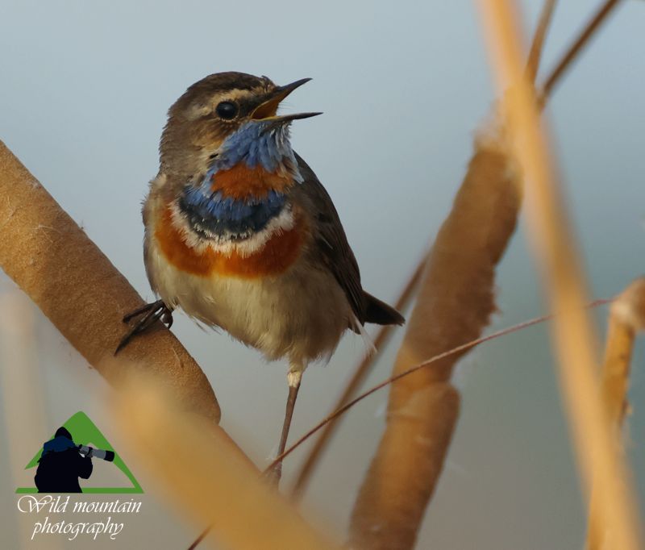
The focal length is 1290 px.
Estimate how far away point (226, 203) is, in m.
0.287
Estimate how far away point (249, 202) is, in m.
0.288
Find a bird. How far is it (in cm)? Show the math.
Pixel: (249, 233)
Endpoints: (194, 85), (278, 481)
Size in the image = √((278 - 194)² + (481 - 85)²) = 405 px
Actual size ≈ 9.3 cm
Depth = focal length × actual size / size in the image = 1290 × 9.3 / 405 = 29.6 cm
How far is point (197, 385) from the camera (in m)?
0.219
